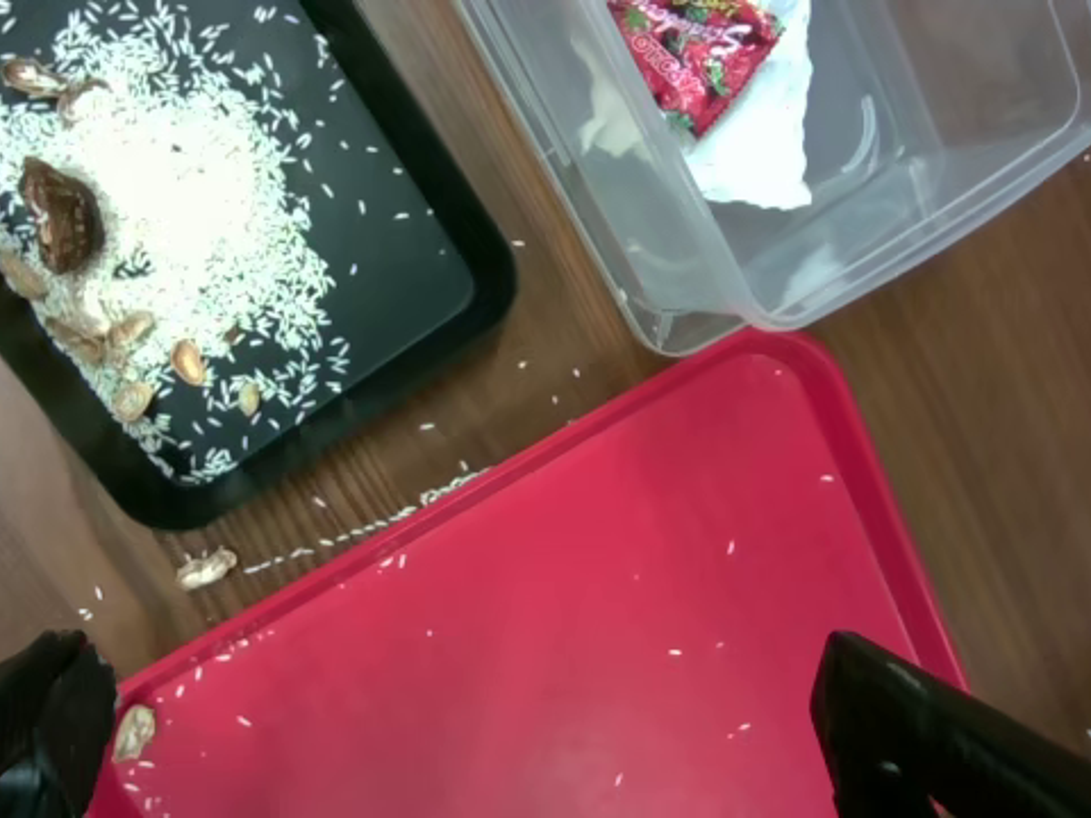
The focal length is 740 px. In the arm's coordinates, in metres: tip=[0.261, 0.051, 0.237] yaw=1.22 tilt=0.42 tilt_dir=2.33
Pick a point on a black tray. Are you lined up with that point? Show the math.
Black tray: pixel (407, 326)
Spot straight below the gripper: (352, 441)
Offset right in the image: about 0.025 m
Offset up in the image: about 0.053 m
Image right, in the arm's axes = (cos(yaw), sin(yaw)) = (cos(1.22), sin(1.22)) = (0.344, 0.939)
Image up, in the arm's axes = (-sin(yaw), cos(yaw)) = (-0.939, 0.344)
Move = offset right * image right + offset up * image up = 0.025 * (0.344, 0.939) + 0.053 * (-0.939, 0.344) = (-0.041, 0.042) m
Goal = tip + move = (0.261, 0.051) + (-0.041, 0.042) = (0.220, 0.093) m
Length of the move = sqrt((-0.041)^2 + 0.042^2) = 0.059 m
Lined up (within 0.02 m)? 0.059 >= 0.02, so no
